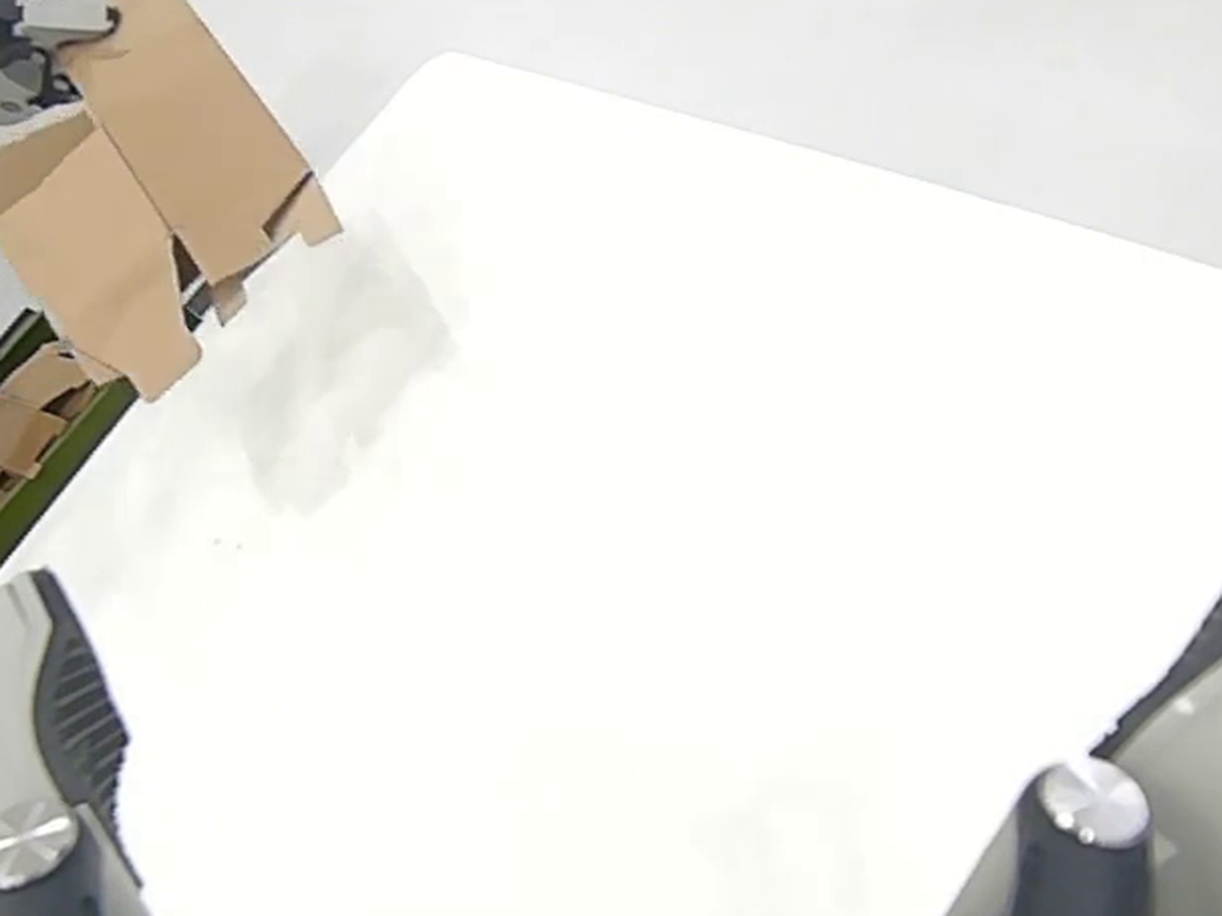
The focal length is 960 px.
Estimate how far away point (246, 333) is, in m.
0.67
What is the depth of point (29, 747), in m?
0.09
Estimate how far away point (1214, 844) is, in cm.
7.6
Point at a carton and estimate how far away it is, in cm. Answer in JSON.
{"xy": [164, 188], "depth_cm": 47.8}
